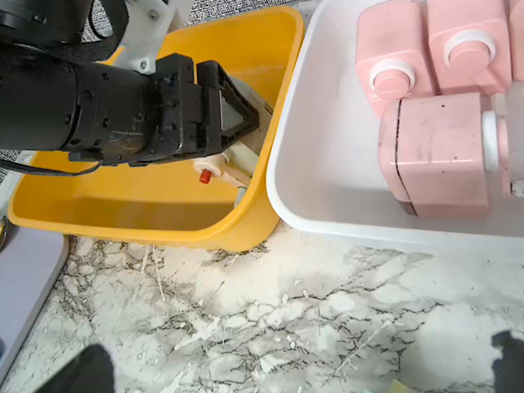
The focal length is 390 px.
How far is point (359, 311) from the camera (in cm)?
29.5
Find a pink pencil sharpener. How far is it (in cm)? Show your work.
Position in the image: (442, 135)
Endpoints: (380, 163), (508, 151)
Apparent size = √((508 - 380)² + (163 - 151)²) = 129 px
Actual size ≈ 7.7 cm
Distance from the camera = focal length × actual size / apparent size = 390 × 7.7 / 129 = 23.3 cm
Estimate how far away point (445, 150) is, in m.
0.239
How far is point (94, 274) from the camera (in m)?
0.448
